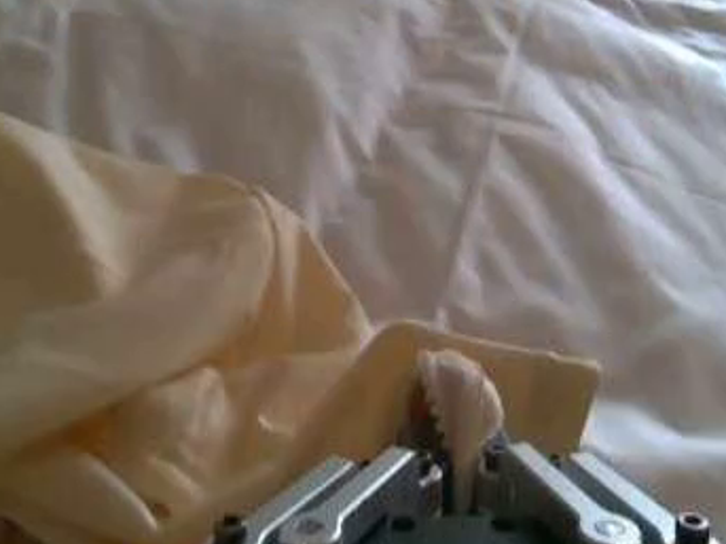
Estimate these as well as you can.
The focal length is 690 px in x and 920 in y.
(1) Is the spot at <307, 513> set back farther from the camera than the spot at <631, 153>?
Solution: no
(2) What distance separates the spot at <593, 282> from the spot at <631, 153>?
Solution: About 16.4 centimetres, straight-line.
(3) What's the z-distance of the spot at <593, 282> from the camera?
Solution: Depth: 39.1 centimetres.
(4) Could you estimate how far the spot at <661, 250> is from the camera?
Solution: About 42.3 centimetres.
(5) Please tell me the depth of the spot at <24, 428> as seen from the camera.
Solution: It's 21.3 centimetres away.
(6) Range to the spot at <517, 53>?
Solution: 63.0 centimetres or so.
